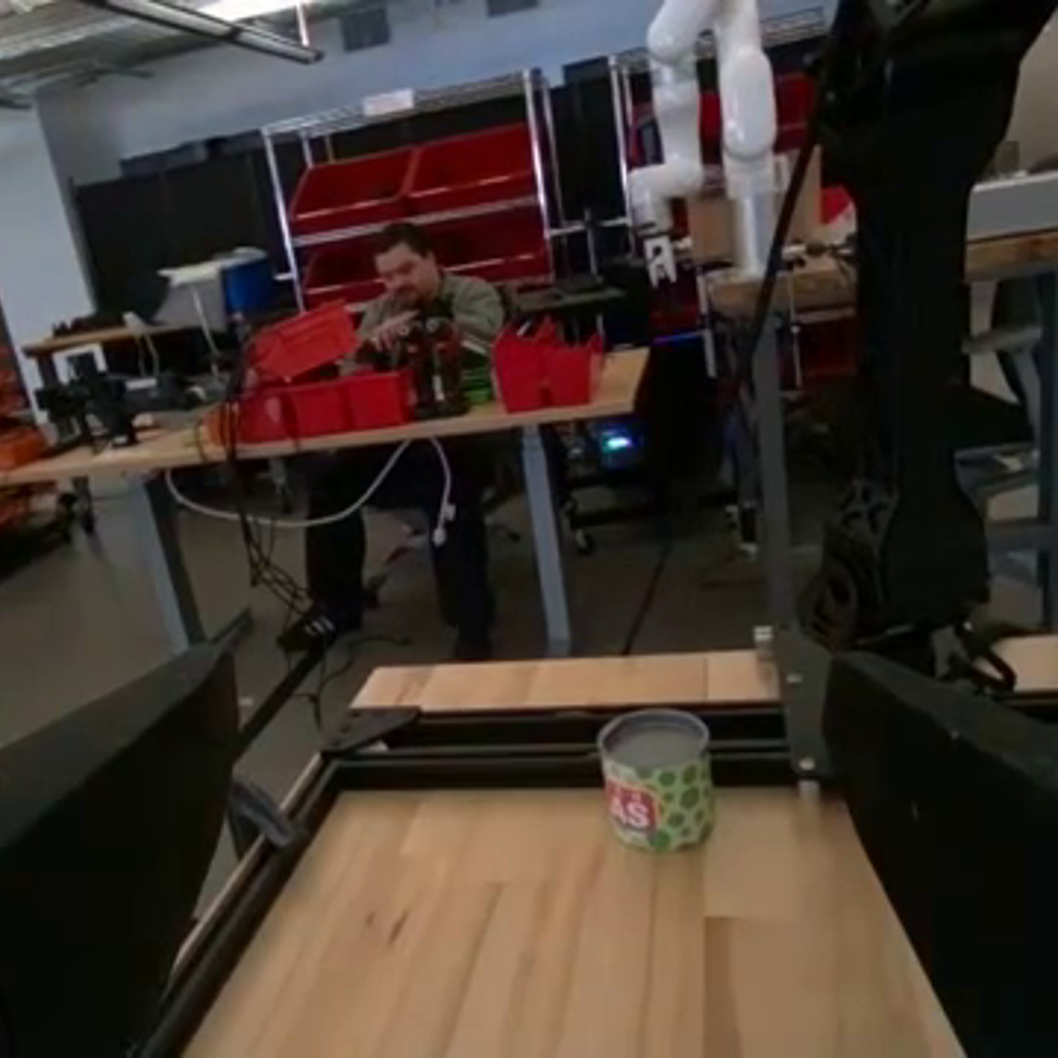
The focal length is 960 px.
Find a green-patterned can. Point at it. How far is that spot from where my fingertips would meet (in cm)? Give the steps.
Where the fingertips would meet: at (555, 703), depth ≈ 11.0 cm
Green-patterned can: at (653, 745), depth ≈ 56.7 cm
Ahead = object depth − fingertip depth = 56.7 − 11.0 = 45.7 cm
Right of the fingertips ≈ 10.1 cm
Down from the fingertips ≈ 10.5 cm
Distance = √(ahead² + right² + down²) = √(45.7² + 10.1² + 10.5²) = 48.0 cm
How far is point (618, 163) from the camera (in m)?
3.530
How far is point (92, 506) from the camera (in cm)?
489.2
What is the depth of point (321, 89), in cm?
463.4
